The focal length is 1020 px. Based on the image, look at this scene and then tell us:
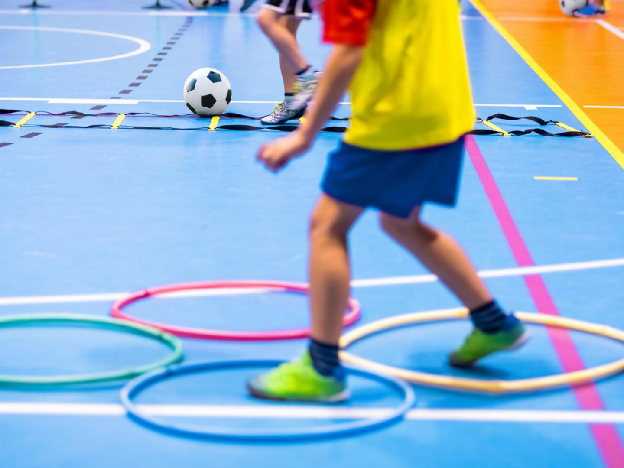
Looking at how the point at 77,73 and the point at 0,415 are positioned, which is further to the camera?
the point at 77,73

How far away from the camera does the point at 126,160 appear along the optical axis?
24.1ft

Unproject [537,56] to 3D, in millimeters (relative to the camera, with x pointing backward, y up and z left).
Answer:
(-12714, 2209, -2809)

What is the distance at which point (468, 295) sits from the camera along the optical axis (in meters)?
3.82

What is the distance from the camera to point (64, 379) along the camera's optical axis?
12.0 feet

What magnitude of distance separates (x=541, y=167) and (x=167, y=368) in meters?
4.27

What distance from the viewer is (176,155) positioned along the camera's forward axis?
751cm

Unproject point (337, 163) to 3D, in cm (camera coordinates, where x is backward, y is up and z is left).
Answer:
(-349, 24, -9)

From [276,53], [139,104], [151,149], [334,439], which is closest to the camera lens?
[334,439]

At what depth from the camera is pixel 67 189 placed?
21.5 feet

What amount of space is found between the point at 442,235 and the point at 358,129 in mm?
590

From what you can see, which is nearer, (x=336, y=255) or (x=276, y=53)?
(x=336, y=255)

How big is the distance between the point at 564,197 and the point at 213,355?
3.24 m

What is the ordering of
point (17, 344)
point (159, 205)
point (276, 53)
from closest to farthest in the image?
point (17, 344), point (159, 205), point (276, 53)

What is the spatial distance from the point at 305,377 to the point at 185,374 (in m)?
0.53

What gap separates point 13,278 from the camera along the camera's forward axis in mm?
4928

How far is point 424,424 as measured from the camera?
349 cm

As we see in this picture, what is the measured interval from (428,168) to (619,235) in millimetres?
2580

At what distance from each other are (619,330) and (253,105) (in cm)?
556

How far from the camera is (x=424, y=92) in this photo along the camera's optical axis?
11.2 feet

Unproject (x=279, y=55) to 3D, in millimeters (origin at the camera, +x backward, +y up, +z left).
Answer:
(-8108, 1421, 257)

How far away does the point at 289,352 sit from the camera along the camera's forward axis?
13.5 feet

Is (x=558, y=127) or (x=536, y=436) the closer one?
(x=536, y=436)
